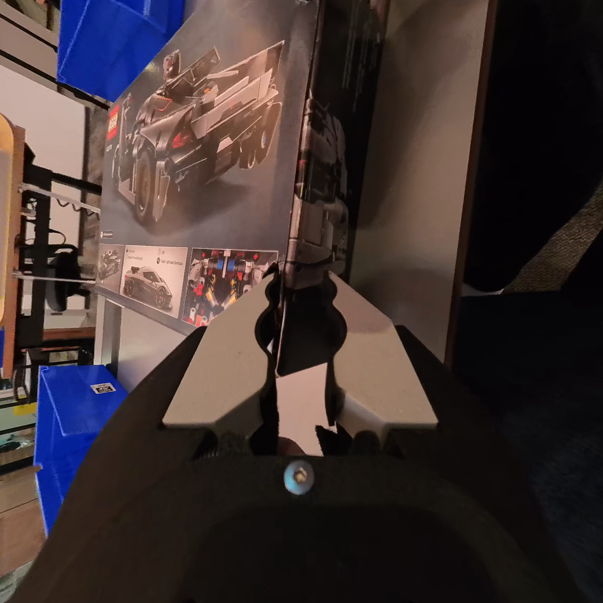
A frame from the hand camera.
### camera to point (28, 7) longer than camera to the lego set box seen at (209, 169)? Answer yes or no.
Yes

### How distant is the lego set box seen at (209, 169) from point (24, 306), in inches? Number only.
75.7

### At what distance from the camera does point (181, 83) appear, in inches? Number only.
8.6

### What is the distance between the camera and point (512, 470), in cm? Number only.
5.4

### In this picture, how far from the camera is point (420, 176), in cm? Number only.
16.0

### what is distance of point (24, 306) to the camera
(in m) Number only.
1.411

